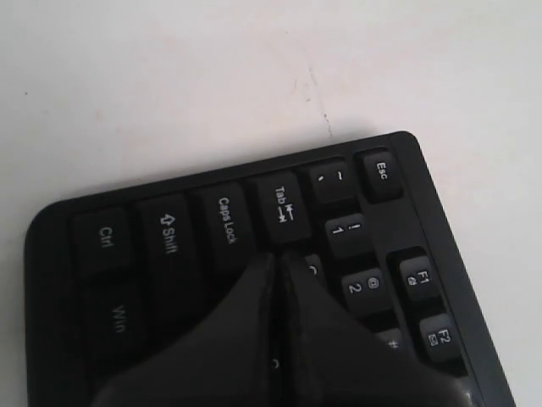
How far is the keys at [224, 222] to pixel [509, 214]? around 12.2 cm
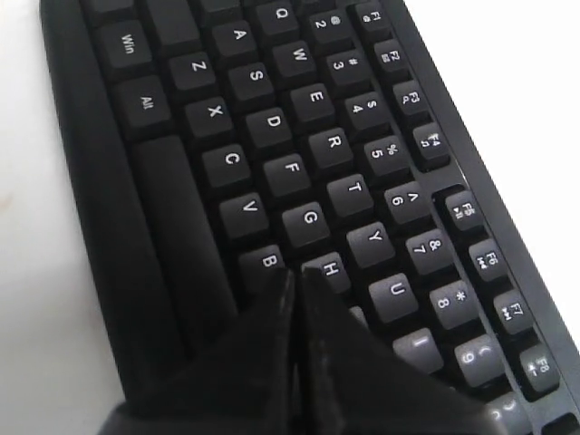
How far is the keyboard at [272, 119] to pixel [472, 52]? around 11.5 cm
